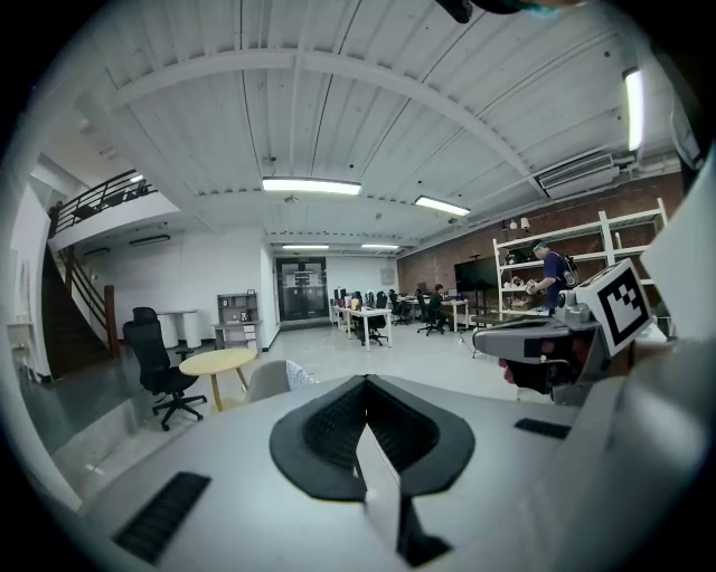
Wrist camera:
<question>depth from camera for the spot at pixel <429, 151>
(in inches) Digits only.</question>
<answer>66.8</answer>
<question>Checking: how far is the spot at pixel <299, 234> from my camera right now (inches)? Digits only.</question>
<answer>168.6</answer>
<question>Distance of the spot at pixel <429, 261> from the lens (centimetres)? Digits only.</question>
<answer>510.1</answer>
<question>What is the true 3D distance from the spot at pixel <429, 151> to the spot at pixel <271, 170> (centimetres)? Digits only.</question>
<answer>207.8</answer>
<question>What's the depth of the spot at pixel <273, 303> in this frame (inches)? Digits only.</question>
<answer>179.8</answer>
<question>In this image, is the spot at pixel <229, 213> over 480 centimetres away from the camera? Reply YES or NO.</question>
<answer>NO</answer>
